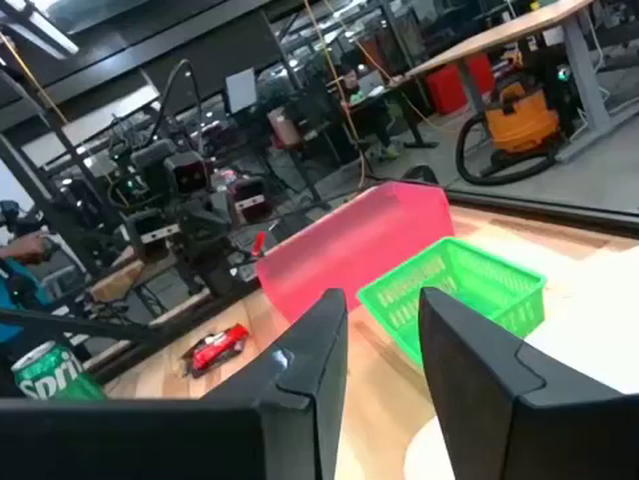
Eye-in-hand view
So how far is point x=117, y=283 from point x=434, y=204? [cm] 157
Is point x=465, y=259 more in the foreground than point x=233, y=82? yep
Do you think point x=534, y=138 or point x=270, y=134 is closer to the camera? point x=534, y=138
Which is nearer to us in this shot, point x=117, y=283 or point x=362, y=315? point x=362, y=315
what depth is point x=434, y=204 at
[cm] 52
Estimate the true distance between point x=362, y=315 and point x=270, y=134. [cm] 412
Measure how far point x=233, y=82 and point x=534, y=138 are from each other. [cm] 285
